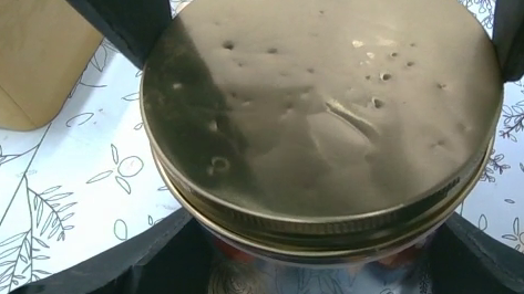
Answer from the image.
How far must the end effector move forward until its tips are level with the tan box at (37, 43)?
A) 3 cm
B) 5 cm
C) 2 cm
=> B
Camera distance of the round gold lid?
A) 18 cm
B) 9 cm
C) 5 cm
=> B
